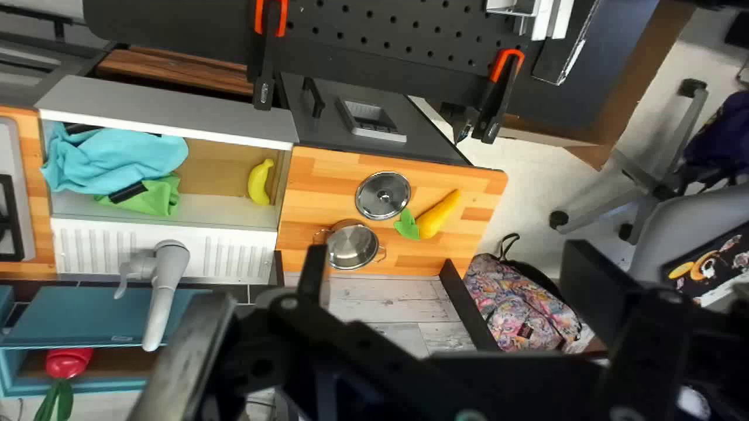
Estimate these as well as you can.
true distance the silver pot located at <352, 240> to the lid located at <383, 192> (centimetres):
10.6
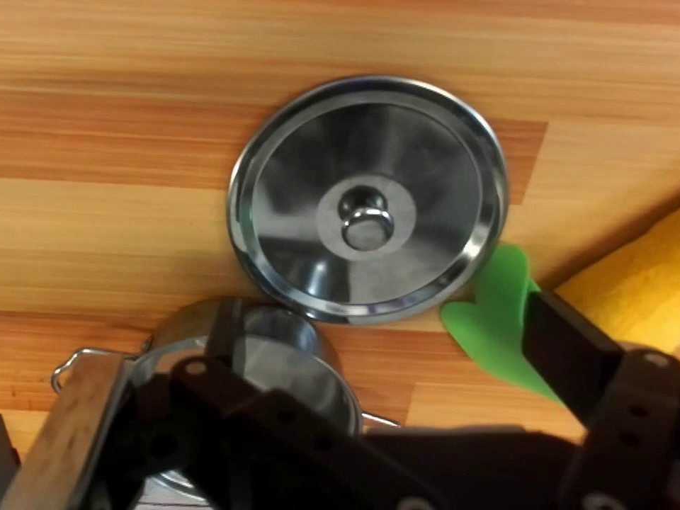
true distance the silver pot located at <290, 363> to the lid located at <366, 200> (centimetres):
6.7
